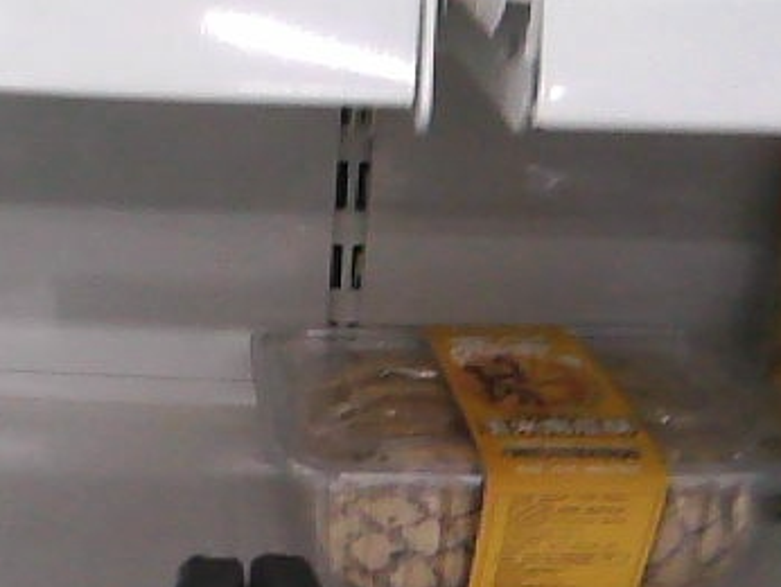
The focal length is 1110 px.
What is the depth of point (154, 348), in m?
0.672
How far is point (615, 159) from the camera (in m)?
0.608
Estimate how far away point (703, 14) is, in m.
0.220
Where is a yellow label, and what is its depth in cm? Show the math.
Pixel: (522, 475)
Endpoints: (484, 478), (663, 457)
Size in the image = sqrt((663 - 484)^2 + (478 - 457)^2) = 180 px
Physical size ≈ 7.6 cm
Depth = focal length * physical size / size in the image = 1110 * 7.6 / 180 = 46.9 cm
